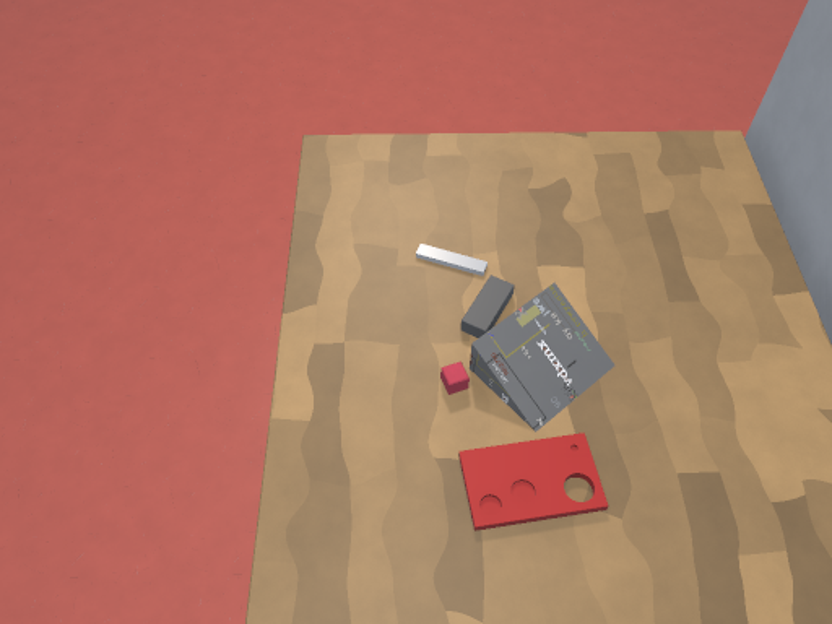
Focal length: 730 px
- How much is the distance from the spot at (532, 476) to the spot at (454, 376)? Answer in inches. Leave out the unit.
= 5.9
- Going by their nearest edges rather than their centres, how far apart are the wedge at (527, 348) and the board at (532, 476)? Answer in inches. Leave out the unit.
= 0.6
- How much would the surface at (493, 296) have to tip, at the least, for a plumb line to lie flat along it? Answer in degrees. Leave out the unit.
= 89
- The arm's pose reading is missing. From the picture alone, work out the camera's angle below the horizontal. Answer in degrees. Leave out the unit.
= 54
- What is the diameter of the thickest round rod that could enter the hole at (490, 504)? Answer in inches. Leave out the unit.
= 1.0
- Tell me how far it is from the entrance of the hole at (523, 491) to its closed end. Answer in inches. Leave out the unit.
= 0.2
